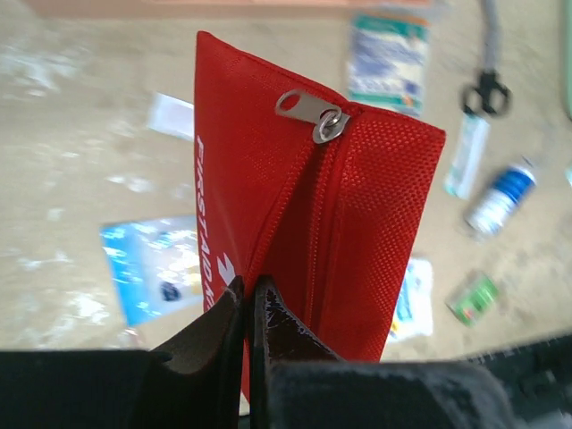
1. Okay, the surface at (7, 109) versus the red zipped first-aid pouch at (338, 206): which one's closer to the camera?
Looks like the red zipped first-aid pouch at (338, 206).
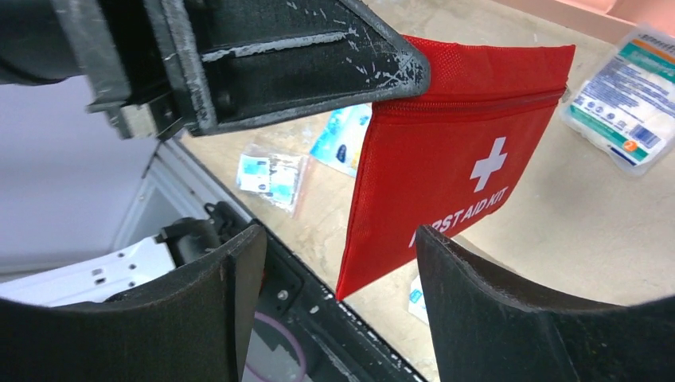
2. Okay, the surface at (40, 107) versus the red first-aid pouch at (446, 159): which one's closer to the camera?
Looks like the red first-aid pouch at (446, 159).
